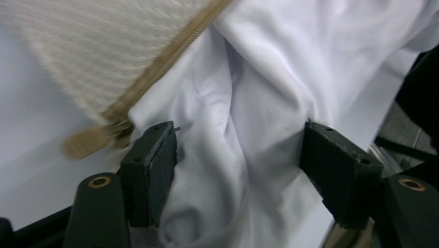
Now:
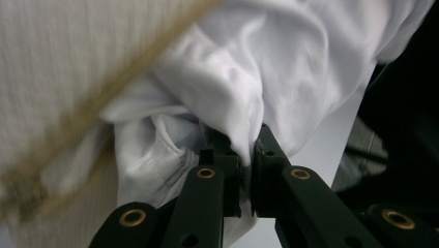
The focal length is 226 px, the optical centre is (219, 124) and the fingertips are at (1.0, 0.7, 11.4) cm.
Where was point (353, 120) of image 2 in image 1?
[389, 105]
